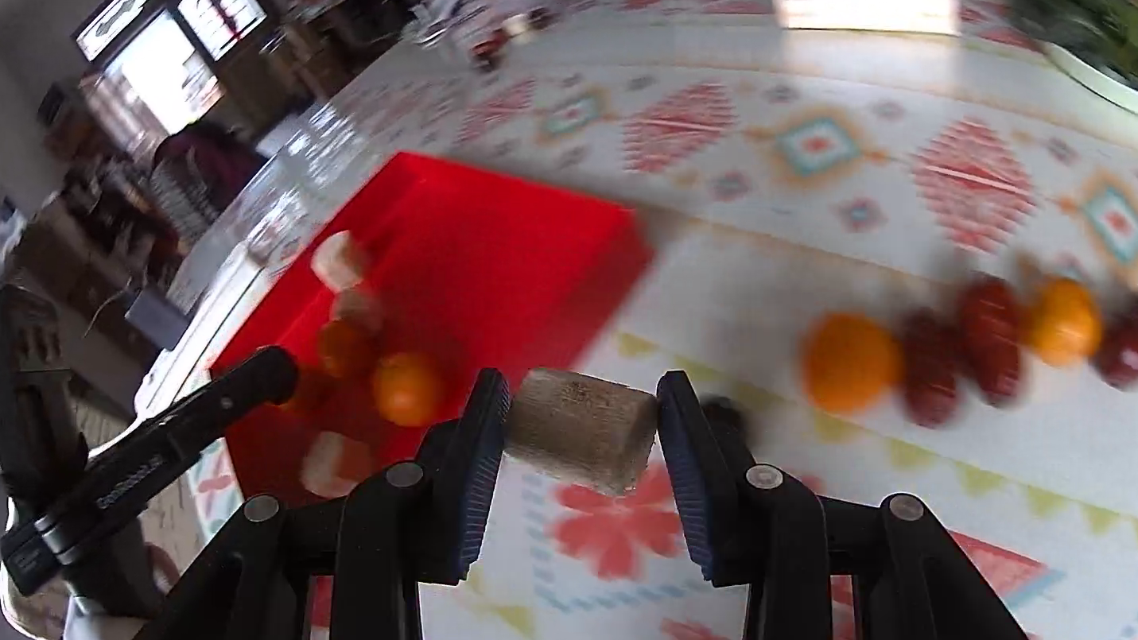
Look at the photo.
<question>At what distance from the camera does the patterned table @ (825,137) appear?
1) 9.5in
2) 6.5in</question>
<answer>1</answer>
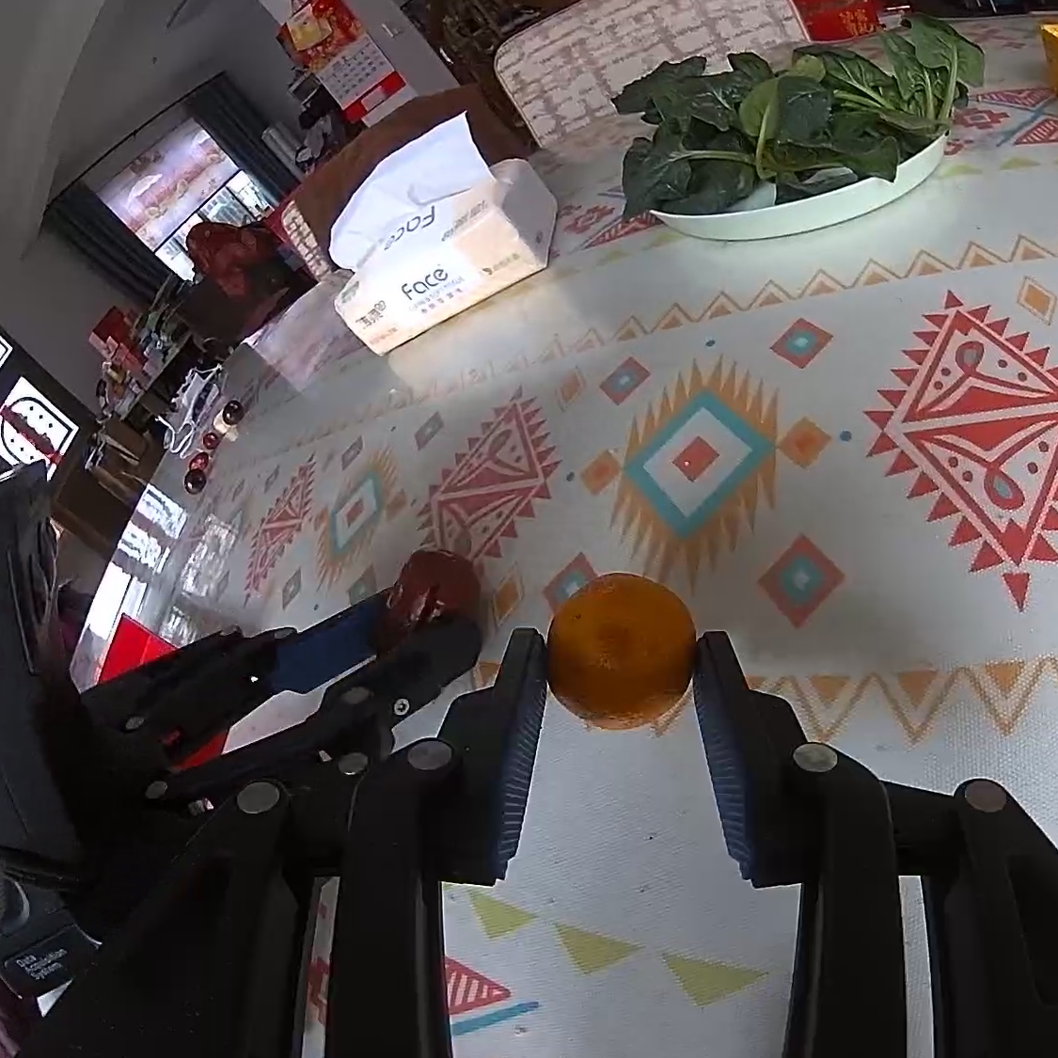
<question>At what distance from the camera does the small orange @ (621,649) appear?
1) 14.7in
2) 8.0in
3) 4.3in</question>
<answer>3</answer>
